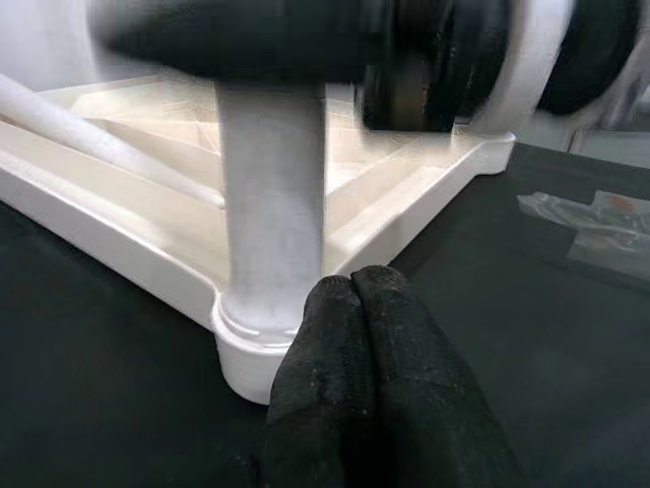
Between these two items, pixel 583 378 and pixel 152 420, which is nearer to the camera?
pixel 152 420

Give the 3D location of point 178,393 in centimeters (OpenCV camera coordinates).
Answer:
(-6.6, 6.6, 17.9)

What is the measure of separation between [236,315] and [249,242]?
3.2 centimetres

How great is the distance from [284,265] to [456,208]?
25.7cm

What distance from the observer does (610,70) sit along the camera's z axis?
3.45 inches

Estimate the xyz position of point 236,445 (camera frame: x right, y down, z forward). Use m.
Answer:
(-0.037, 0.079, 0.161)

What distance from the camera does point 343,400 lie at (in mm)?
58

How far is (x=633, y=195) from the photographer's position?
0.405 m

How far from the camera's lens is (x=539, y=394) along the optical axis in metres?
0.195

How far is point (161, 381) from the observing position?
184 mm

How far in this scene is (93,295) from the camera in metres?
0.228

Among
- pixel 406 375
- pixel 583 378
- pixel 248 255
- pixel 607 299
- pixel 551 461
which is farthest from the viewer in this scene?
pixel 607 299

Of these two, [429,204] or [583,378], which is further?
[429,204]

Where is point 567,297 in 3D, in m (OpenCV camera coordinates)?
(0.151, 0.034, 0.261)

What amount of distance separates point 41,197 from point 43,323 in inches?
3.01

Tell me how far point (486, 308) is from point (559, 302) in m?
0.050

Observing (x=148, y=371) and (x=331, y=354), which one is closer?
(x=331, y=354)

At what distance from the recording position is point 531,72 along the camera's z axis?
83 millimetres

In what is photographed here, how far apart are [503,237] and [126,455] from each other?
28.4 cm

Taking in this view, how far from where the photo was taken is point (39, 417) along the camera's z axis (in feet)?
0.555

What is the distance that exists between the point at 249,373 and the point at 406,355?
0.343 ft

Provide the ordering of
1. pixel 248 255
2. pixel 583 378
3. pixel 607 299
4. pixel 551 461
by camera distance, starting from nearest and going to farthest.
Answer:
pixel 248 255
pixel 551 461
pixel 583 378
pixel 607 299

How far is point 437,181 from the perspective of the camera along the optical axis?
29.6 centimetres
